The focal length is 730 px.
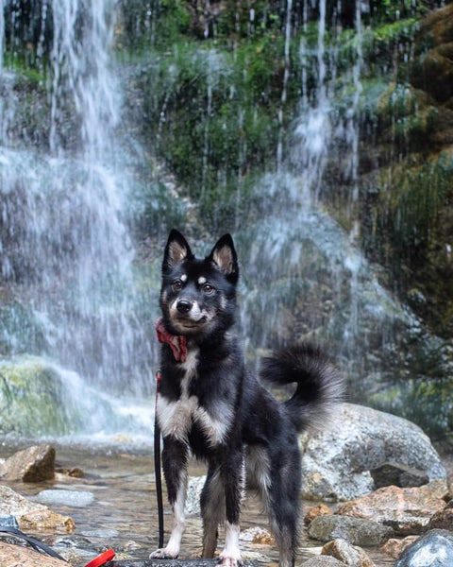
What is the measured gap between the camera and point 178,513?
336 cm

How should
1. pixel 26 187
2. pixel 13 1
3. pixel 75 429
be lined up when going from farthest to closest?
pixel 13 1 > pixel 26 187 > pixel 75 429

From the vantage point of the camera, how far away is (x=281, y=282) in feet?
39.6

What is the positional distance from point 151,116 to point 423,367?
23.7 ft

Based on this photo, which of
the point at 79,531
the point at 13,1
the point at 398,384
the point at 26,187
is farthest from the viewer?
the point at 13,1

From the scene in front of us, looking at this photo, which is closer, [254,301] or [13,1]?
[254,301]

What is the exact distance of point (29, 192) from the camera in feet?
42.1

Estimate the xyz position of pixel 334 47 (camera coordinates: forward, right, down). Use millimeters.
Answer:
(13977, 2059, -4487)

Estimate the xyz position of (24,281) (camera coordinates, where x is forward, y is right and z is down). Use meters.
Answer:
(12.37, -3.41, -0.04)

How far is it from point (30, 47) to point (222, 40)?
4.00m

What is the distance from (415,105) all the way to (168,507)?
8.84 m

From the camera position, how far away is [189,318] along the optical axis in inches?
136

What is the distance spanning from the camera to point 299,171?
13102mm

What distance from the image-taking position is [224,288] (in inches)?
143

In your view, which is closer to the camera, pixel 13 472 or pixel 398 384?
pixel 13 472

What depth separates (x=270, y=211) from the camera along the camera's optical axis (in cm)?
1302

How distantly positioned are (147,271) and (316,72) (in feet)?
16.5

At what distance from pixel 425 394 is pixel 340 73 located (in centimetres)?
642

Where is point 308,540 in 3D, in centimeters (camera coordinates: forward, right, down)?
(483, 54, 169)

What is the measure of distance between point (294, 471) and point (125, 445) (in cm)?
501

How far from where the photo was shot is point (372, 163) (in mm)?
12523

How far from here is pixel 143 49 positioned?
15.1 metres

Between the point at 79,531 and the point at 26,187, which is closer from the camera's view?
the point at 79,531
